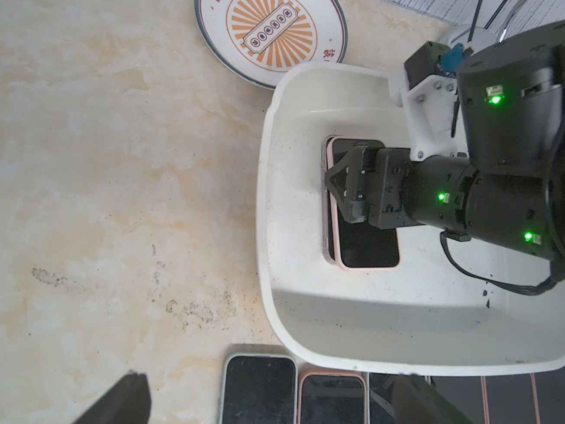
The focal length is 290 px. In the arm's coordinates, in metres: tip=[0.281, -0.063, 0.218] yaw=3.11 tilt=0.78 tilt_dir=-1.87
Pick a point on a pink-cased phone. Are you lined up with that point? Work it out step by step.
Pink-cased phone: pixel (368, 248)
Where the gripper would land, going straight down: (210, 330)
Offset right in the image ≈ 0.175 m
Offset up in the image ≈ 0.082 m
Image right, in the arm's axes = (cos(yaw), sin(yaw)) = (cos(3.11), sin(3.11)) = (-1.000, 0.032)
Image up, in the arm's axes = (-sin(yaw), cos(yaw)) = (-0.032, -1.000)
Move = offset right · image right + offset up · image up = 0.175 · (-1.000, 0.032) + 0.082 · (-0.032, -1.000) = (-0.178, -0.076) m
New position = tip + move = (0.281, -0.063) + (-0.178, -0.076) = (0.103, -0.139) m
Length of the move = √((-0.178)² + (-0.076)²) = 0.194 m
Lined up (within 0.02 m)? 0.194 ≥ 0.02, so no
